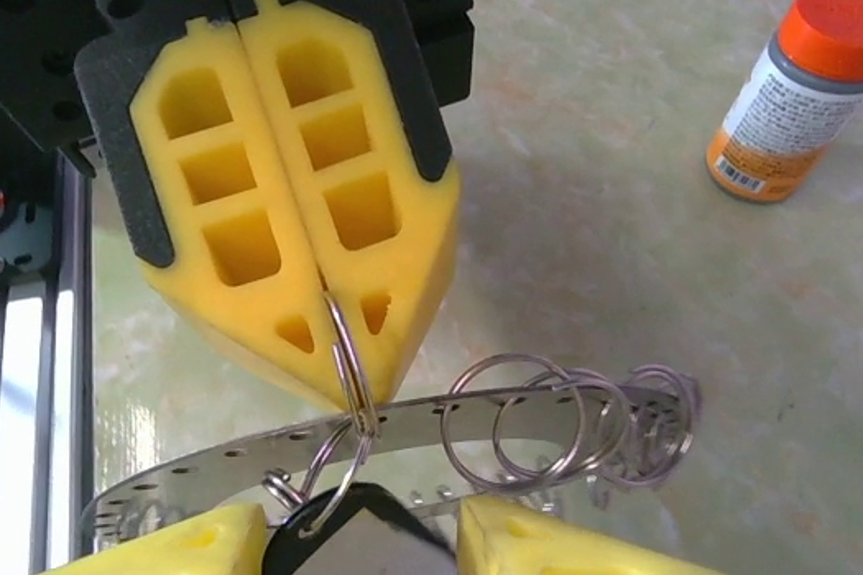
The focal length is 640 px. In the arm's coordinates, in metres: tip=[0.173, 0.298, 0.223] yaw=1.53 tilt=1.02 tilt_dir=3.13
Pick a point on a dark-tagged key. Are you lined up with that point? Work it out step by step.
Dark-tagged key: at (362, 562)
Going straight down, the gripper lands at: (361, 531)
Offset right in the image: about 0.000 m
Offset up in the image: about -0.005 m
Image right, in the arm's axes = (cos(yaw), sin(yaw)) = (cos(1.53), sin(1.53)) = (0.041, 0.999)
Image up, in the arm's axes = (-sin(yaw), cos(yaw)) = (-0.999, 0.041)
Move = offset right * image right + offset up * image up = 0.000 * (0.041, 0.999) + (-0.005) * (-0.999, 0.041) = (0.005, 0.000) m
Target = tip + move = (0.173, 0.298) + (0.005, 0.000) = (0.178, 0.298) m
Length of the move = sqrt(0.005^2 + 0.000^2) = 0.005 m
Lined up (within 0.02 m)? 0.005 < 0.02, so yes
